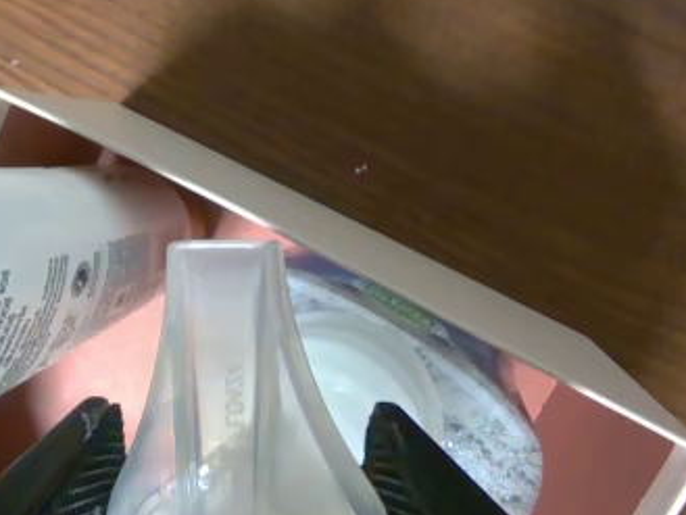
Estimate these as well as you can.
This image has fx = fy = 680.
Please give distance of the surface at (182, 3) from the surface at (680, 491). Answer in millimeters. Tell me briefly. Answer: Around 212 mm, point to point.
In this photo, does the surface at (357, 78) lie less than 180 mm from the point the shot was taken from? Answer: No.
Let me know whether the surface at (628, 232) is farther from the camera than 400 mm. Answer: No.
